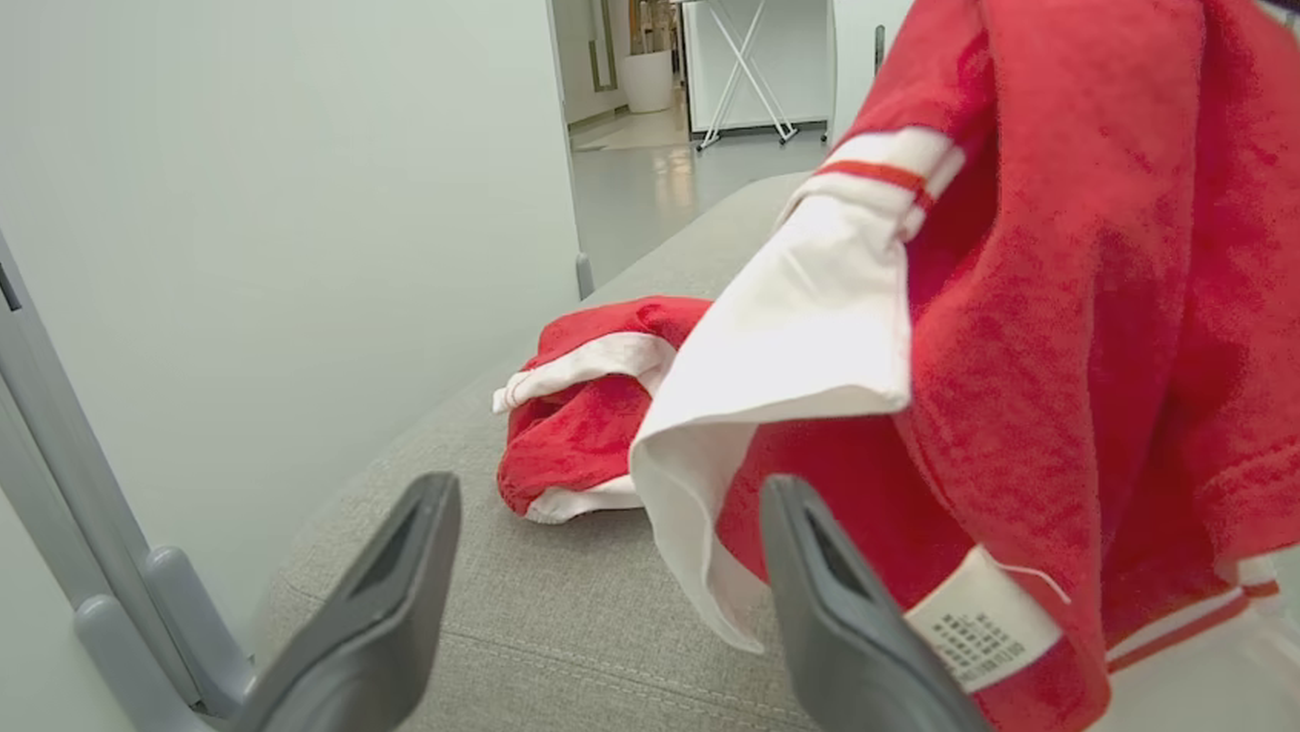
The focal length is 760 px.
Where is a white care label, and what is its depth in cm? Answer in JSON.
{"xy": [979, 629], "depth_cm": 14.9}
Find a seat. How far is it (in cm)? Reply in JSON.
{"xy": [558, 731], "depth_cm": 34.1}
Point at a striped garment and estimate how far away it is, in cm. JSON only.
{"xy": [1111, 312], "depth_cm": 13.6}
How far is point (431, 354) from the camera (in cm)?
99.4
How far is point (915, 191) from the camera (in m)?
0.148
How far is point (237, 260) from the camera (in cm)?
70.8
